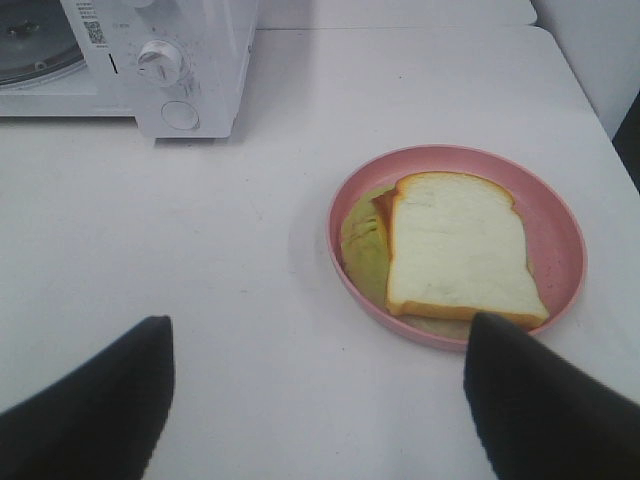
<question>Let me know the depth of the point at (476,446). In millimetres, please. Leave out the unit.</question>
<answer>334</answer>
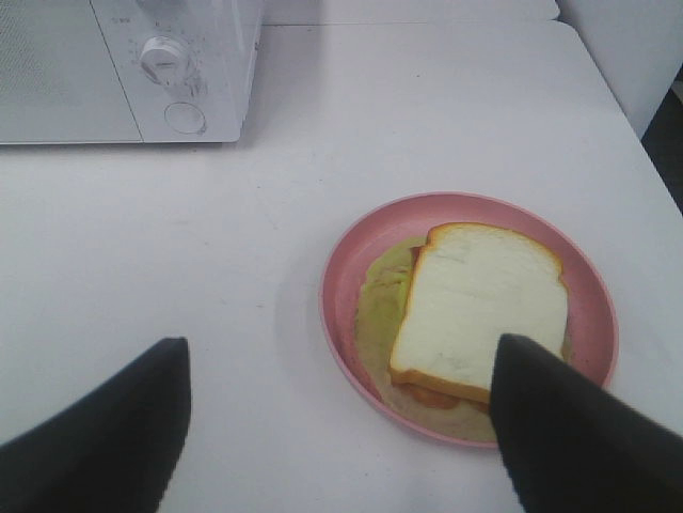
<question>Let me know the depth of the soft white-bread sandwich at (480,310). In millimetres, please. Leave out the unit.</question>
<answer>352</answer>
